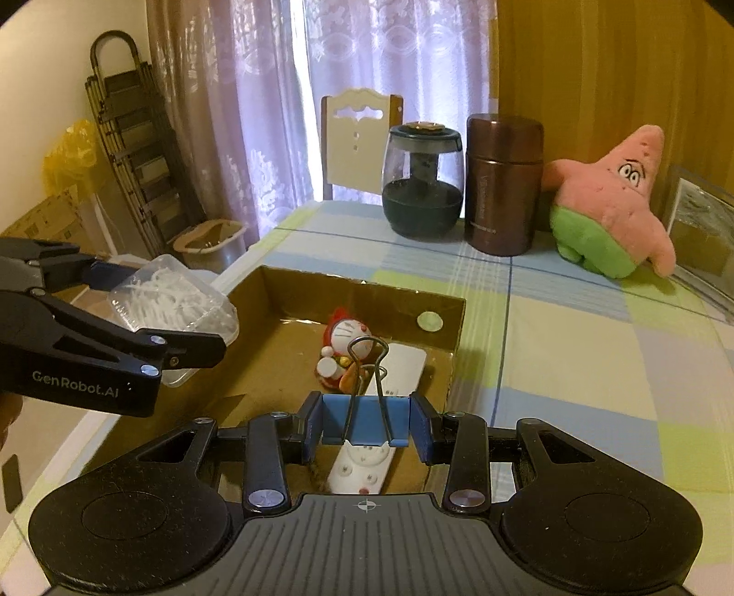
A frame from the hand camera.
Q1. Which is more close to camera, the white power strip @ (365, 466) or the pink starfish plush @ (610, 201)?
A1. the white power strip

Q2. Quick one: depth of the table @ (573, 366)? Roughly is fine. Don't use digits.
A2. thirty centimetres

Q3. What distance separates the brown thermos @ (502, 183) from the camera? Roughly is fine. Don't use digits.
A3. forty centimetres

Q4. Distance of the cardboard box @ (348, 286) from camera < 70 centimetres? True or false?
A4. true

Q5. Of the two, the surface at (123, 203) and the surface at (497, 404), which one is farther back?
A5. the surface at (123, 203)

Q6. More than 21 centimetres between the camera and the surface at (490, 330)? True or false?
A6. true

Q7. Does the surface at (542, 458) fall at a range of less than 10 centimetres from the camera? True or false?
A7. true

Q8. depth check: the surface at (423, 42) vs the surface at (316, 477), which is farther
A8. the surface at (423, 42)

